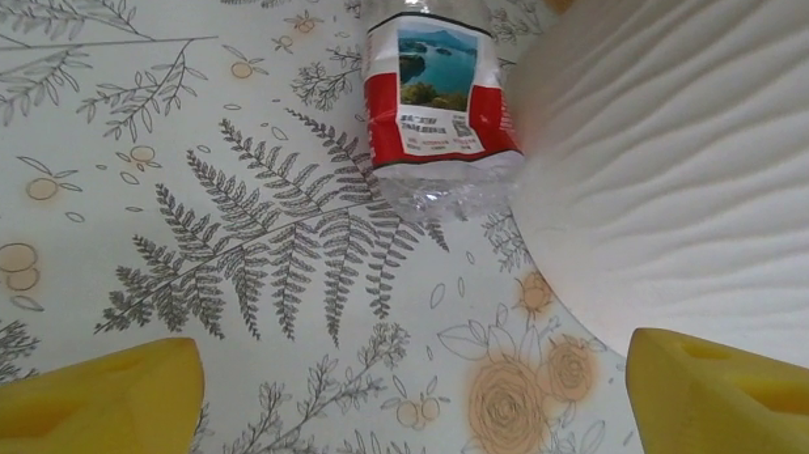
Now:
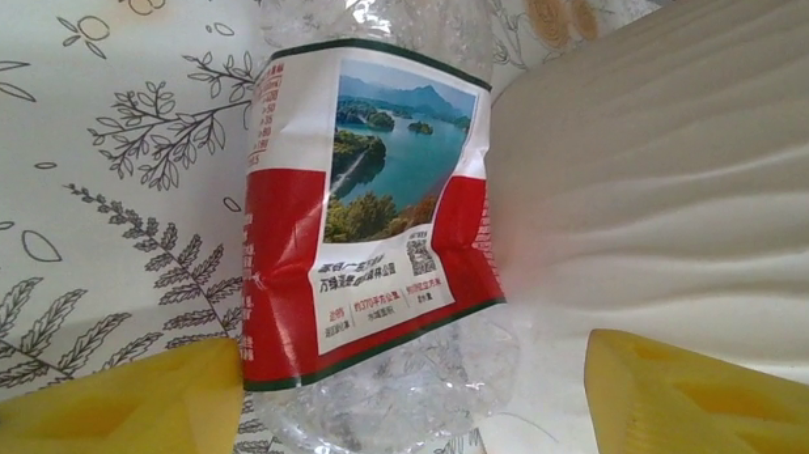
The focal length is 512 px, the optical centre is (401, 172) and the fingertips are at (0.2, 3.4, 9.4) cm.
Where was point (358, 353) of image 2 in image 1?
[426, 161]
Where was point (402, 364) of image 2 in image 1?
[454, 175]
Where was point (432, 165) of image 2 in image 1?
[454, 71]
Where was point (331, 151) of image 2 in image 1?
[398, 63]
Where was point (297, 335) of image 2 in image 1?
[392, 143]
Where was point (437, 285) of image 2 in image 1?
[474, 143]
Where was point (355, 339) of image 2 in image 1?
[424, 155]
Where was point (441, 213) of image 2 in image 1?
[473, 107]
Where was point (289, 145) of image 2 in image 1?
[379, 64]
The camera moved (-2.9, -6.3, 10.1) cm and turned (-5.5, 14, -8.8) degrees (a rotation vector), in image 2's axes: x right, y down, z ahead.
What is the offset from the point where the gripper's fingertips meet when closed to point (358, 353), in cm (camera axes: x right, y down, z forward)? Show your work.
In image 1: (426, 161)
Lens distortion: small
Corrected for the turn = (426, 161) rotated by (5.5, -14, 8.8) degrees = (305, 105)
Shift in y = 105 - 353 = -248 px
Pixels from centre = 105 - 172 = -67 px
Depth = (focal length × move down - pixels from centre × move ahead) / shift = (512 × (-6.3) - (-67) × 10.1) / (-248) = (-3225.6 - (-676.7)) / (-248) = -2548.9 / (-248) = 10.3 cm
Right of the camera = (x - centre x) × depth / focal length = (358 - 401) × 10.3 / 512 = -0.9 cm
Down from the camera = (y - centre y) × depth / focal length = (353 - 172) × 10.3 / 512 = 3.6 cm
Offset = (right, down, depth) - fingertips = (-0.9, 3.6, 10.3) - (0.2, 3.4, 9.4) = (-1.1, 0.2, 0.9) cm
Between the fingers? maybe
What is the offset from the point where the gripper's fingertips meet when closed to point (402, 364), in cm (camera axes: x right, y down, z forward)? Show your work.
In image 1: (454, 175)
Lens distortion: small
Corrected for the turn = (454, 175) rotated by (5.5, -14, 8.8) degrees = (331, 124)
Shift in y = 124 - 364 = -240 px
Pixels from centre = 124 - 172 = -48 px
Depth = (focal length × move down - pixels from centre × move ahead) / shift = (512 × (-6.3) - (-48) × 10.1) / (-240) = (-3225.6 - (-484.8)) / (-240) = -2740.8 / (-240) = 11.4 cm
Right of the camera = (x - centre x) × depth / focal length = (402 - 401) × 11.4 / 512 = 0.0 cm
Down from the camera = (y - centre y) × depth / focal length = (364 - 172) × 11.4 / 512 = 4.3 cm
Offset = (right, down, depth) - fingertips = (0.0, 4.3, 11.4) - (0.2, 3.4, 9.4) = (-0.2, 0.9, 2.0) cm
Between the fingers? maybe
